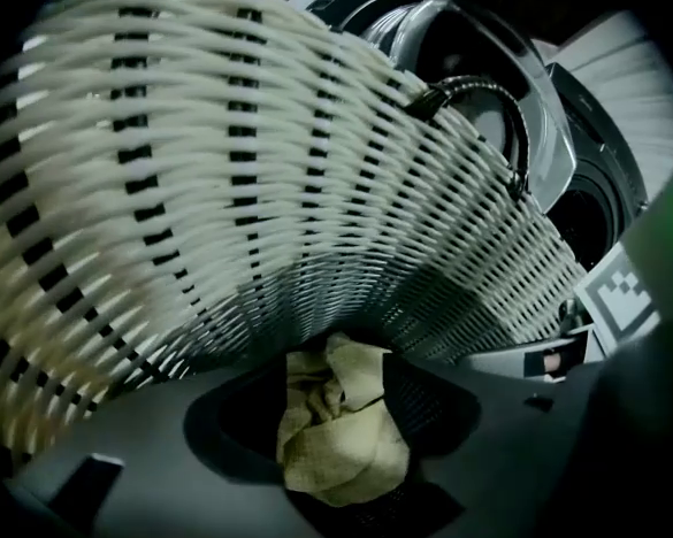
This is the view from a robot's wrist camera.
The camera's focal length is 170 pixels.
<question>Estimate the camera's range to the cloth at x=337, y=429. Answer in a sentence.</question>
<answer>The cloth at x=337, y=429 is at a depth of 0.152 metres.</answer>
<question>How far is the cloth at x=337, y=429 to point x=336, y=394? Answer in a sentence.</question>
<answer>A straight line from the cloth at x=337, y=429 to point x=336, y=394 would be 0.047 metres long.</answer>
<question>What is the direct line distance between point x=452, y=351 and point x=339, y=385? Answer in a sentence.</question>
<answer>Going straight from point x=452, y=351 to point x=339, y=385 covers 0.184 metres.</answer>
